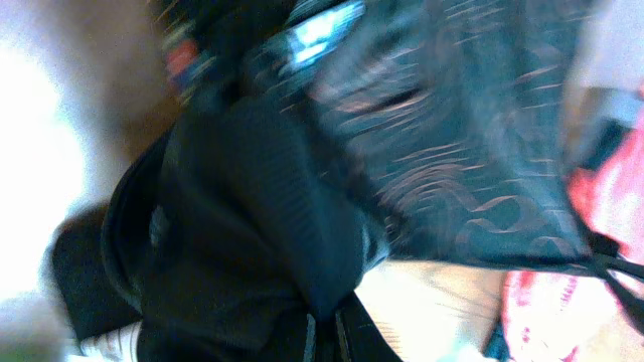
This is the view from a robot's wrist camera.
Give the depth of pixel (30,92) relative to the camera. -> 139 millimetres
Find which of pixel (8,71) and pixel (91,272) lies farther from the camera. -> Pixel (91,272)
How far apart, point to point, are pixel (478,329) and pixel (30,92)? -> 618 millimetres
